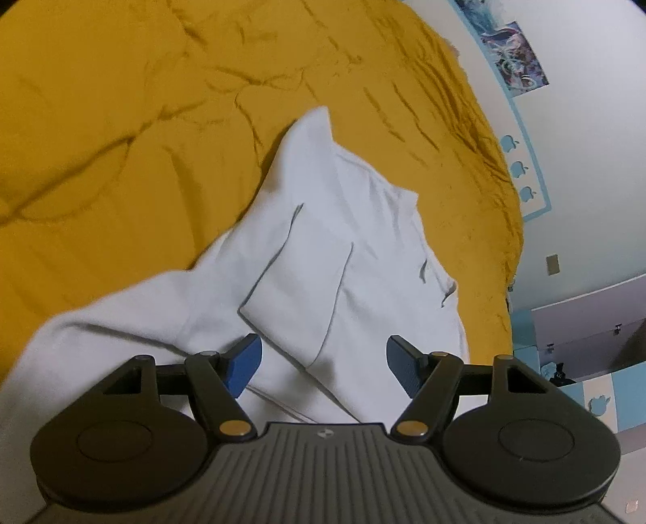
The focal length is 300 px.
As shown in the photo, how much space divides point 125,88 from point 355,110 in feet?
1.020

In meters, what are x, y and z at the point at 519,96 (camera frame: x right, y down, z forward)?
(1.117, -1.002, 1.270)

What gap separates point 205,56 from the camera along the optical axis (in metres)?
0.170

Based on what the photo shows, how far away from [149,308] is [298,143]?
18.0 centimetres

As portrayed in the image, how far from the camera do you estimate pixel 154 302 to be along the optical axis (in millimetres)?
118

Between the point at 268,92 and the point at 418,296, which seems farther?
the point at 418,296

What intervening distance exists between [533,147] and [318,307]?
6.204ft

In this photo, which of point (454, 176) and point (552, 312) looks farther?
point (552, 312)

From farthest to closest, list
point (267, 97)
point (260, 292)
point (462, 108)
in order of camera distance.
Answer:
1. point (462, 108)
2. point (267, 97)
3. point (260, 292)

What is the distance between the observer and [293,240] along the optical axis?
20.1cm

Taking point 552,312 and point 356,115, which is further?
point 552,312

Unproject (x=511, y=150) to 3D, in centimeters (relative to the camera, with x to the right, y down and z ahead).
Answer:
(109.8, -70.9, 145.0)

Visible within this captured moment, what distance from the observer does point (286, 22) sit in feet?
0.921

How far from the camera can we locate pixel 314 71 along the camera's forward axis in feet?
0.989

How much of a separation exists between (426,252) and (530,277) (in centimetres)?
205.0

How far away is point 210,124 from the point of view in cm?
16.6

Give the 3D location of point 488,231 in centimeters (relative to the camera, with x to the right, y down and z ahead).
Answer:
(71.5, -16.5, 119.1)

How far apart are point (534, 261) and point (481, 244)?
1.338m

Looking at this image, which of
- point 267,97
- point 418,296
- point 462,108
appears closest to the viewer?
point 267,97

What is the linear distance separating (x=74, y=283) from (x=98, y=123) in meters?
0.080

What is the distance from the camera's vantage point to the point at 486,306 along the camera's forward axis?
70.3 centimetres

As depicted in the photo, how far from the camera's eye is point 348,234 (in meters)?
0.260

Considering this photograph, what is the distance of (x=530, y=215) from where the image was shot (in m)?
1.632
